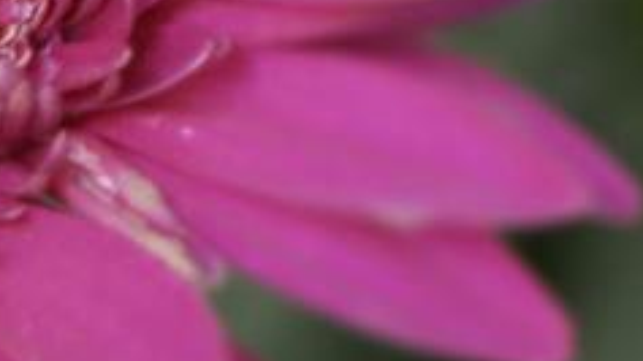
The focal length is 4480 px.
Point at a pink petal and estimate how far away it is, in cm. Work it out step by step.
Location: (348, 139)
Endpoints: (109, 112), (581, 183)
Apparent span = √((581 − 109)² + (183 − 112)²) = 477 px
True span ≈ 2.4 cm
Depth = focal length × true span ÷ apparent span = 4480 × 2.4 ÷ 477 = 22.5 cm
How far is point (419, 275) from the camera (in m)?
0.224
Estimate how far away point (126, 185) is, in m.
0.231
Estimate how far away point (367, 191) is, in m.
0.221
